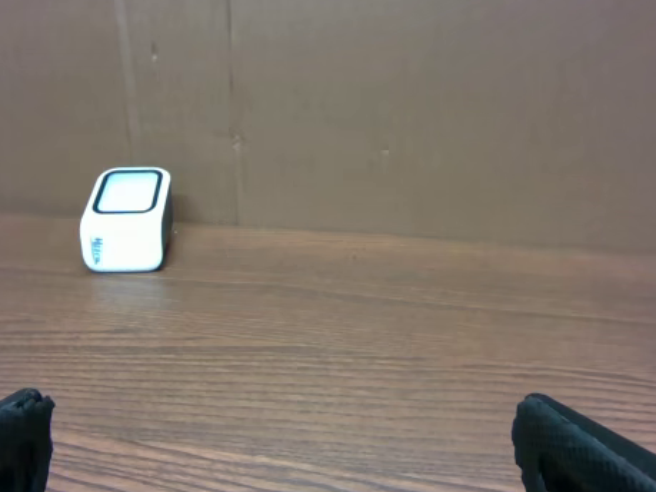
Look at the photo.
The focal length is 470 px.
[INFO] estimated 3D distance, the brown wall located at [413, 106] to the surface at [503, 298]: 10 inches.
[INFO] the surface at [362, 17] distance from the surface at [89, 326]: 17 inches.
[INFO] the brown wall located at [413, 106] camera distance: 22 inches.
[INFO] the surface at [219, 309] depth: 18 inches.
[INFO] the surface at [382, 125] distance from viewpoint: 23 inches.
[INFO] estimated 3D distance, the surface at [382, 125] to the surface at [219, 309]: 12 inches.
